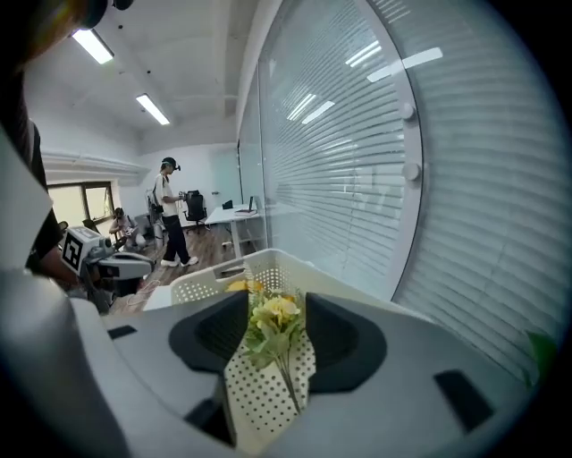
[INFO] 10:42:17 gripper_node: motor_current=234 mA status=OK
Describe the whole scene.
A gripper with two dark fingers is positioned over a pale perforated basket, with yellow flowers on green stems between the fingers. Behind it is an office-like room with a wooden floor, a white desk and a person standing in a cap and light shirt. A glass partition with blinds runs along the right side.

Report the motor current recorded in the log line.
The recorded motor current is 234 mA.

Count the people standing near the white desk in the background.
One person.

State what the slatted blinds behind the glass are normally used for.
They are used to block light and give privacy.

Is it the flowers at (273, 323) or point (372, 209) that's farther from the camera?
point (372, 209)

